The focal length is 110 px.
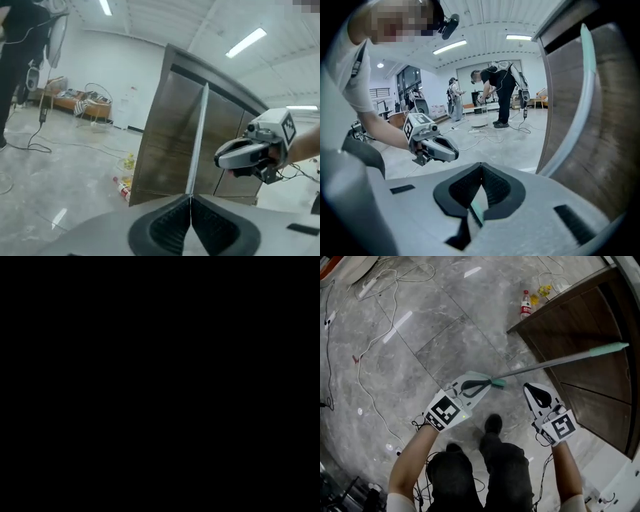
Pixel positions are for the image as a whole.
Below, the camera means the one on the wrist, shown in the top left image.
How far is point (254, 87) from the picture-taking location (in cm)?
299.5

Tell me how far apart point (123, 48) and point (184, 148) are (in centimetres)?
400.8

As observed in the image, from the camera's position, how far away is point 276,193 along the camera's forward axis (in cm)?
83.0

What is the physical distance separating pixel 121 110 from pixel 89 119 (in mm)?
824

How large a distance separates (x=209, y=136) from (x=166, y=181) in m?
0.251

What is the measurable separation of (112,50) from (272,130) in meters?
4.264

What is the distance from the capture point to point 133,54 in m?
3.175

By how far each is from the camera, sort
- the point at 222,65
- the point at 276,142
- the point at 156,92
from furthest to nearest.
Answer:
the point at 222,65, the point at 156,92, the point at 276,142

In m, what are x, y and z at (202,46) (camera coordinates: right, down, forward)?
(1.049, -2.405, 2.593)

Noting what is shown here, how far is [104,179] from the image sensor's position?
0.715 meters

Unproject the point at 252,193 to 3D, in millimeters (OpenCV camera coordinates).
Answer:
(545, 405, 430)

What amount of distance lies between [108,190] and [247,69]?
13.713 ft

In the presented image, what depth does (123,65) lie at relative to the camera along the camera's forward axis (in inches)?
125.76

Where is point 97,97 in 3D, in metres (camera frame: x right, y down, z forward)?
(-1.790, -0.854, 3.007)

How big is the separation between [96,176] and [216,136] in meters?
0.831

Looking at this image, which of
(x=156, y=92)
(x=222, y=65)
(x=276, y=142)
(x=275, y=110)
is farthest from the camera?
(x=222, y=65)

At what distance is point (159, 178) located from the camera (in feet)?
1.300

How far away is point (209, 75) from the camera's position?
14.82 inches

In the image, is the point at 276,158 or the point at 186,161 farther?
the point at 186,161

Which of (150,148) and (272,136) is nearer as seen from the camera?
(272,136)

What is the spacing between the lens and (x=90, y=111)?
2.670 metres

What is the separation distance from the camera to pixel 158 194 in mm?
401

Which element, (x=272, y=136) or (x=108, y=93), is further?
(x=108, y=93)
